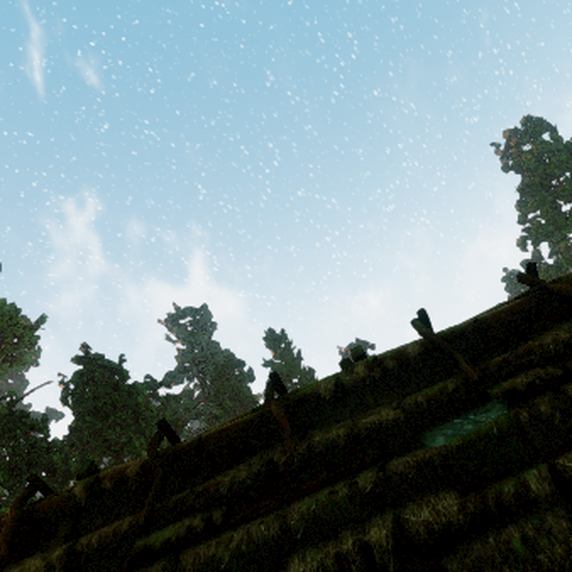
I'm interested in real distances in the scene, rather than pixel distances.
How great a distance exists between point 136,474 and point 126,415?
43.3m

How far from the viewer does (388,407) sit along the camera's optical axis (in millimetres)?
6007

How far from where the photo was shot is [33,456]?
41823 mm

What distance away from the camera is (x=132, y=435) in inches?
1924

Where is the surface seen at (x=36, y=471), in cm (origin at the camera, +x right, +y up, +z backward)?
(-1806, -1399, -4138)

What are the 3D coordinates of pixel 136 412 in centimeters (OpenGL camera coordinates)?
(-1273, -1136, -4854)

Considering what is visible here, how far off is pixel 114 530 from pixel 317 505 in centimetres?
260

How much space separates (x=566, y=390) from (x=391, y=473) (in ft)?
6.14

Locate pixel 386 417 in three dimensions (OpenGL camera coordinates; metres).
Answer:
(1.15, -1.49, -5.84)

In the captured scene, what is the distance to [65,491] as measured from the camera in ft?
24.9

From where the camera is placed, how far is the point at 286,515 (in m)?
4.91

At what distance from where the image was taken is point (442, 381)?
6.02m

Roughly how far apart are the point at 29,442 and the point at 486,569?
1799 inches

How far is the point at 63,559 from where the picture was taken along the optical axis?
19.9 feet

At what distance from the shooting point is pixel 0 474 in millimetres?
40917

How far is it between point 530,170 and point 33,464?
7184 cm

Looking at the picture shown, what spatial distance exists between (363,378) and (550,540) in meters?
3.68

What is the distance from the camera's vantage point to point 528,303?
6.83m
